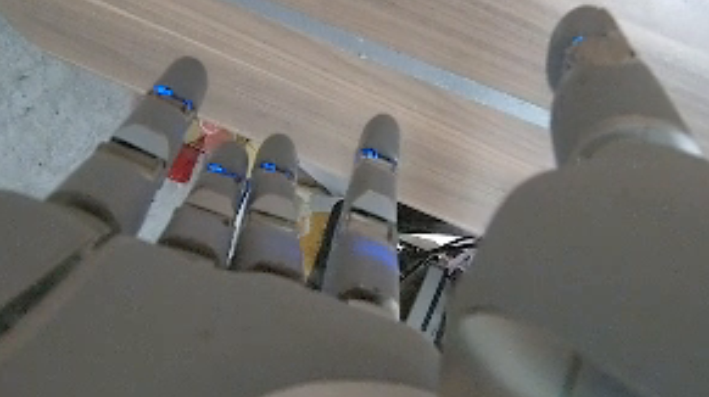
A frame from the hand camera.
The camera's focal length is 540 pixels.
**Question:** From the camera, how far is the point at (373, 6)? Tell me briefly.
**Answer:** Approximately 252 mm.

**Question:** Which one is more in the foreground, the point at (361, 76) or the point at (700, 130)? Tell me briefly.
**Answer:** Looks like the point at (700, 130).

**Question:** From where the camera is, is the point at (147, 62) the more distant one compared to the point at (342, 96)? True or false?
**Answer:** True

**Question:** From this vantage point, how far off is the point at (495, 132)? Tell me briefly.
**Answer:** Depth: 319 mm.

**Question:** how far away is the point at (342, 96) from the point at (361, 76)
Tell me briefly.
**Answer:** It comes to 40 mm.

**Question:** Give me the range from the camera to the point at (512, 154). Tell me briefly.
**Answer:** 337 mm or so.

